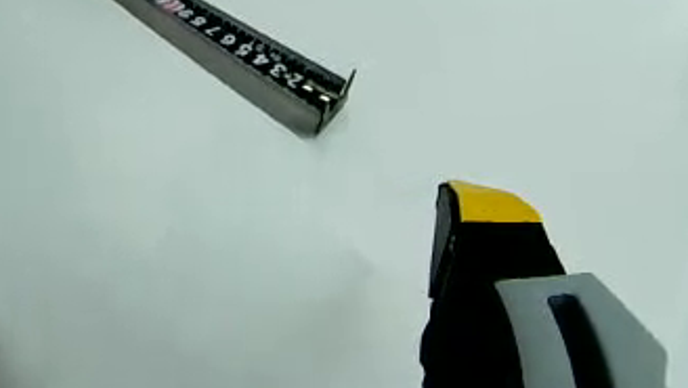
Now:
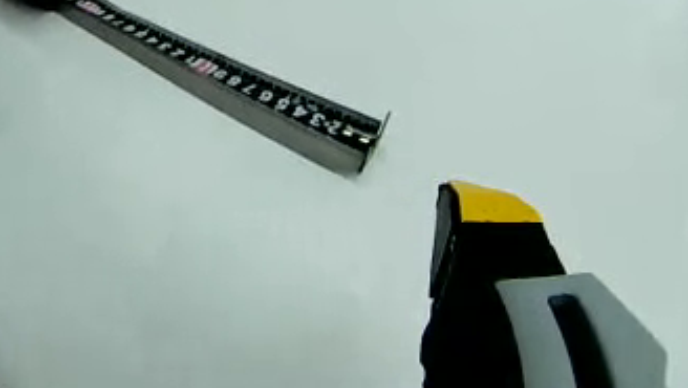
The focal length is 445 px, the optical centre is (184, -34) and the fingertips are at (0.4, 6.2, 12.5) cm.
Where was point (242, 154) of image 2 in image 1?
[201, 102]
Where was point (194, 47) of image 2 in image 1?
out of view
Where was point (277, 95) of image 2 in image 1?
[240, 40]
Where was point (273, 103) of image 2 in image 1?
[235, 48]
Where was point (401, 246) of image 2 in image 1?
[359, 217]
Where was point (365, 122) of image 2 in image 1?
[329, 79]
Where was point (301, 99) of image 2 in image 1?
[264, 47]
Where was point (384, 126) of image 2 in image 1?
[349, 86]
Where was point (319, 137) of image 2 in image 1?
[278, 89]
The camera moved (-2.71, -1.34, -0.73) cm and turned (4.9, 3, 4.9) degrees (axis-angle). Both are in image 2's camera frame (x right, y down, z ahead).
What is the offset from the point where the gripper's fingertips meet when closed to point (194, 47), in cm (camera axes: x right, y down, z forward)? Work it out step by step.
Same point in image 1: out of view, so can't triangulate
Depth by eye ≈ 25.8 cm
Right of the camera = (x - centre x) × depth / focal length = (194 - 184) × 25.8 / 445 = 0.6 cm
Down from the camera = (y - centre y) × depth / focal length = (47 - (-34)) × 25.8 / 445 = 4.7 cm
From the fingertips = (right, down, depth) - fingertips = (0.6, 4.7, 25.8) - (0.4, 6.2, 12.5) = (0.2, -1.5, 13.3) cm
Would closing now pinch that exact spot? no
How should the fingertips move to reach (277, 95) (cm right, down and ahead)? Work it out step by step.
Same point in image 1: (240, 40)
Lens distortion: too large to triangulate
Depth by eye ≈ 21.7 cm
Right of the camera ≈ 4.8 cm
Down from the camera ≈ 6.6 cm
From the fingertips = (right, down, depth) - fingertips = (4.8, 6.6, 21.7) - (0.4, 6.2, 12.5) = (4.4, 0.4, 9.2) cm
Would closing now pinch that exact spot? no
